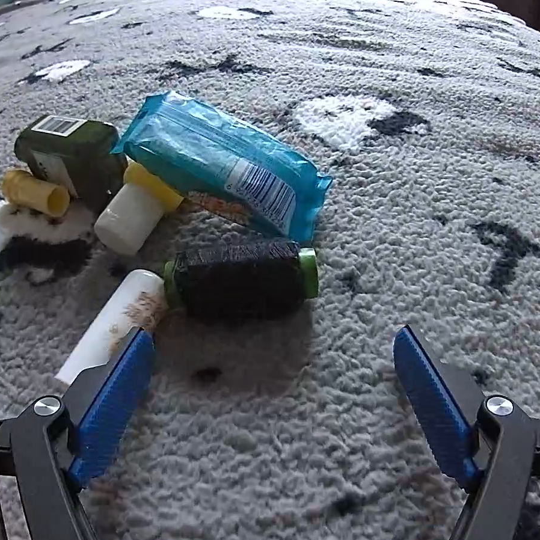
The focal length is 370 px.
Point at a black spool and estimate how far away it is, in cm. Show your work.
Pixel: (242, 278)
Edge pixels: (167, 287), (317, 275)
Span in pixels = sqrt((317 - 167)**2 + (287 - 275)**2) = 150 px
Physical span ~ 5.3 cm
Distance = focal length * physical span / span in pixels = 370 * 5.3 / 150 = 13.1 cm
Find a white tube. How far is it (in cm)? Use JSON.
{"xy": [115, 323], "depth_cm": 11.6}
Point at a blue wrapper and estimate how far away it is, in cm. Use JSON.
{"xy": [217, 160], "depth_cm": 14.8}
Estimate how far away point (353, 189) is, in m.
0.19
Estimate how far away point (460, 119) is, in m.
0.24
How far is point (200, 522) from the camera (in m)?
0.08
